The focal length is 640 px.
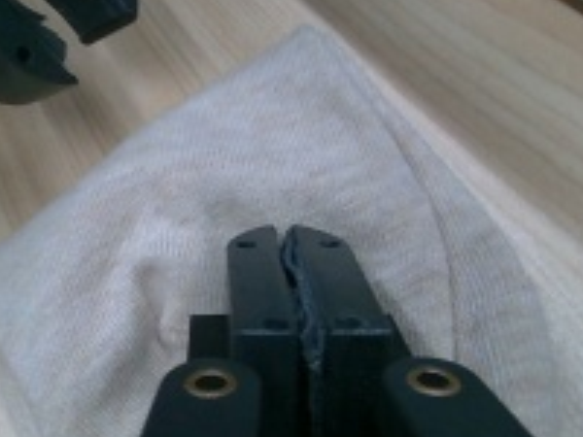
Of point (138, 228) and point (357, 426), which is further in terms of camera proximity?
point (138, 228)

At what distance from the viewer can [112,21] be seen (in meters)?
0.139

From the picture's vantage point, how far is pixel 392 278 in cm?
9.7

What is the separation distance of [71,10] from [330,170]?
0.079 m

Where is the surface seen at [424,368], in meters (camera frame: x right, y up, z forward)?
(0.014, -0.016, 0.067)

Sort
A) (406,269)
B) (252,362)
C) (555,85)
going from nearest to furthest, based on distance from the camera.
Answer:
1. (252,362)
2. (406,269)
3. (555,85)

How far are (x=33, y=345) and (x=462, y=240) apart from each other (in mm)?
70

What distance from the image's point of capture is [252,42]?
16.6 cm

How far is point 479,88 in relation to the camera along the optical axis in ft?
0.490

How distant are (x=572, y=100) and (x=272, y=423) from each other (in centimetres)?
10.9

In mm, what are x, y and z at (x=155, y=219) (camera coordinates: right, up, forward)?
(-22, 0, 101)

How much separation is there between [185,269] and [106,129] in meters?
0.072

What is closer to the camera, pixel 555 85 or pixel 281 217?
pixel 281 217

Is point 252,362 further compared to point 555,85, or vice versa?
point 555,85

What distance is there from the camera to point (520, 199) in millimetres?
134

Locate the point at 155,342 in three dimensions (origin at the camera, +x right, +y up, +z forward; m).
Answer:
(-0.021, -0.019, 0.096)

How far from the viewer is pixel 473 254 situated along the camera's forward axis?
10.1cm

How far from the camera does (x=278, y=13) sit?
0.170m

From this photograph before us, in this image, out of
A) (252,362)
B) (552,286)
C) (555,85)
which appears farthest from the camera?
(555,85)

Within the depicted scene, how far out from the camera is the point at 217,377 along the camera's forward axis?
0.063 meters

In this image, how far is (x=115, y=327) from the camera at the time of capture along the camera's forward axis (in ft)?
0.314

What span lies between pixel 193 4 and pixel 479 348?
0.410 ft

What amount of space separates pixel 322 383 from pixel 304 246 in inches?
0.88
